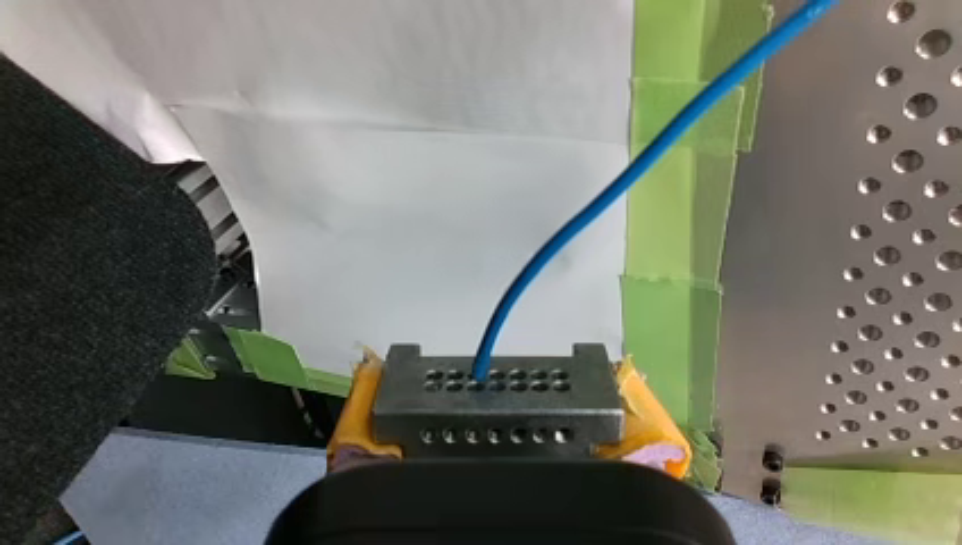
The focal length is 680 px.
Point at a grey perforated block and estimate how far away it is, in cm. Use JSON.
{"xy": [500, 393], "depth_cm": 11.0}
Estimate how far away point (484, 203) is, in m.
0.319
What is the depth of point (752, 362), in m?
0.316
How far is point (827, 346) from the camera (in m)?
0.293
